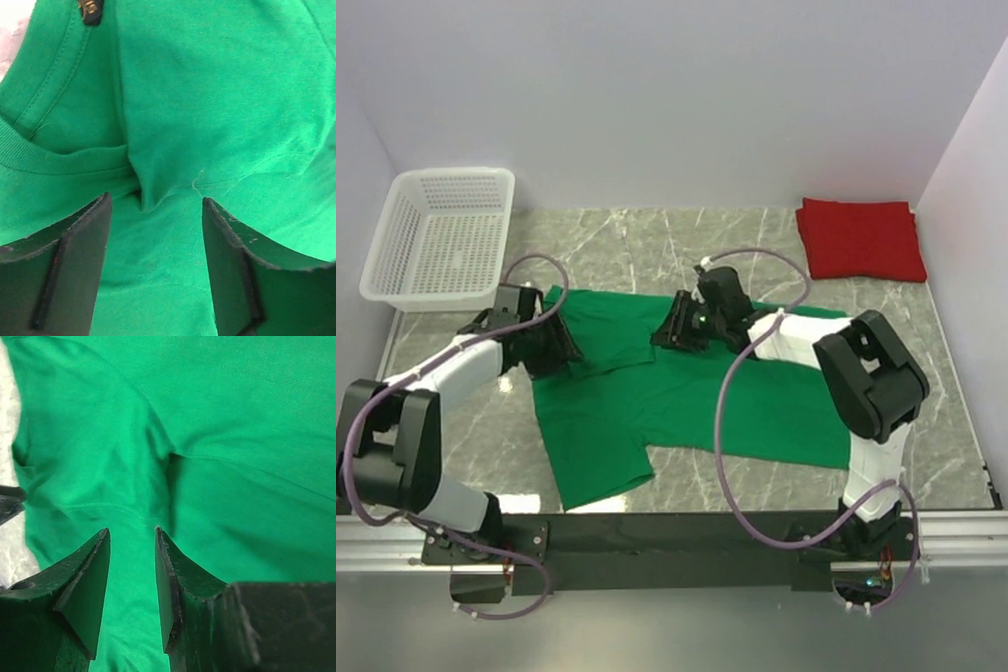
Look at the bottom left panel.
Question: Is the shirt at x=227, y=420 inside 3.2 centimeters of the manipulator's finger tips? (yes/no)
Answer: No

